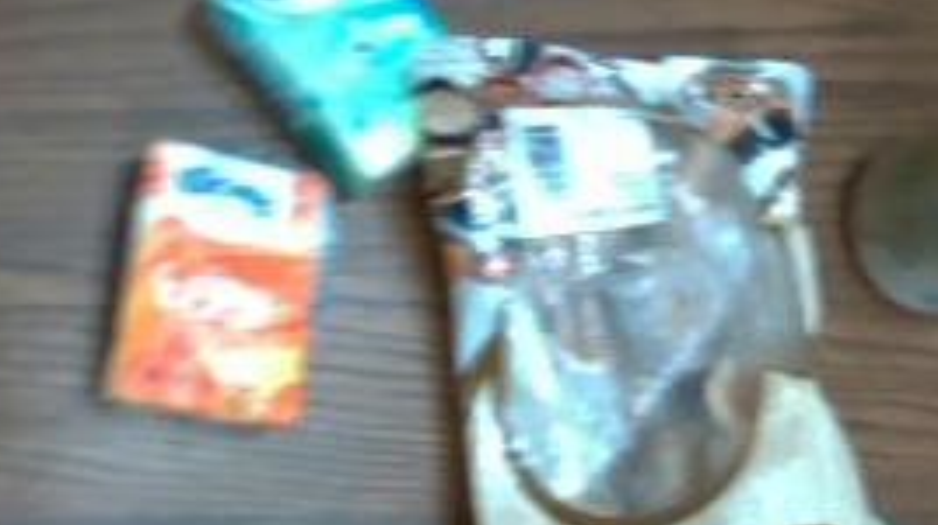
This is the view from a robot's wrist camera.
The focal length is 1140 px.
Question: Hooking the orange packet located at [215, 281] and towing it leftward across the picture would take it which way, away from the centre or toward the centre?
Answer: away from the centre

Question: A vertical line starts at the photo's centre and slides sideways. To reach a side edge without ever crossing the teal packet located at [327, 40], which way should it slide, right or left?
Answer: right

